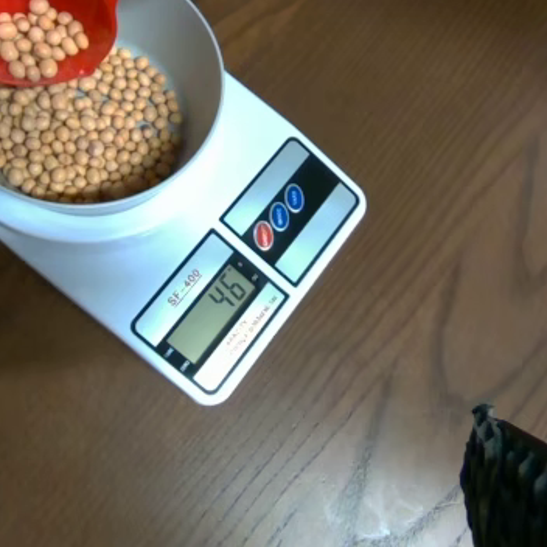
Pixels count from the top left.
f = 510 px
How far into the scene is the display, counting from the camera?
about 265 mm

How far does the hand have to reach forward to get level with the white scale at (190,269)?
about 164 mm

I need to center on the white scale. Shift left or right?
left

